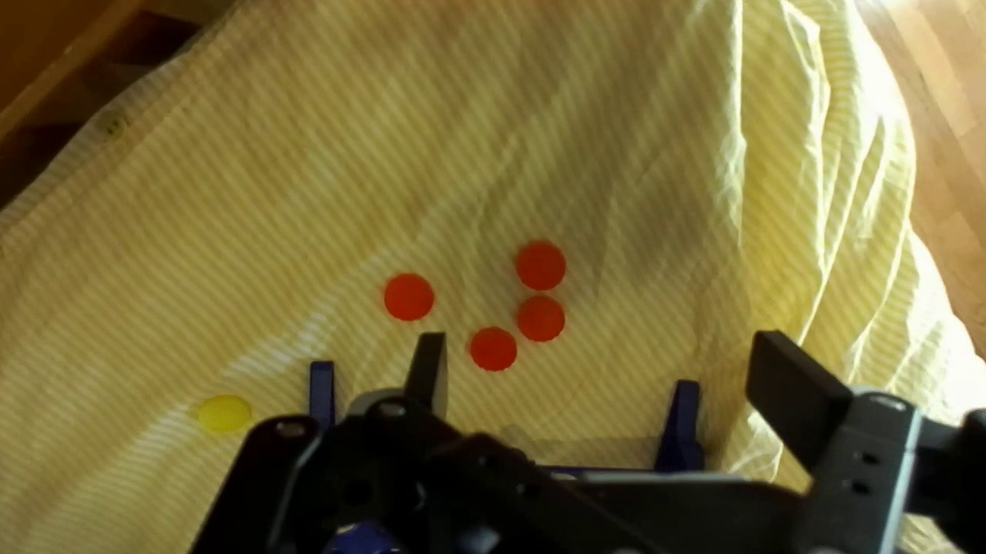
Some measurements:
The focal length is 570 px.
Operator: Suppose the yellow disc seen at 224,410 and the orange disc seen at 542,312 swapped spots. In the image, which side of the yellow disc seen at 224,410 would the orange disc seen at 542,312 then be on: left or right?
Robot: Left
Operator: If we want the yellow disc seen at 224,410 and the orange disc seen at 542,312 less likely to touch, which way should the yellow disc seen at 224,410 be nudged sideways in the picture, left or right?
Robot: Left
